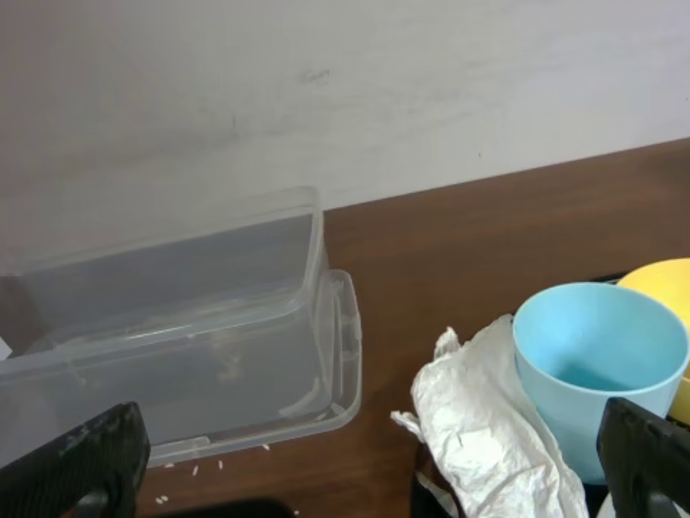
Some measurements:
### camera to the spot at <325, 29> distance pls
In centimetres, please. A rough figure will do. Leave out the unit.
53

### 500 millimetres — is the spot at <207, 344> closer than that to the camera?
yes

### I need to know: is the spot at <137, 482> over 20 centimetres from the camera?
no

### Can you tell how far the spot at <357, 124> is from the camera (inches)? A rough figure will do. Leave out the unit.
23

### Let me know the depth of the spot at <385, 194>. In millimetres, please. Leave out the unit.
629

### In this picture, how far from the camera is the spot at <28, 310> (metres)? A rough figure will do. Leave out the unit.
0.48

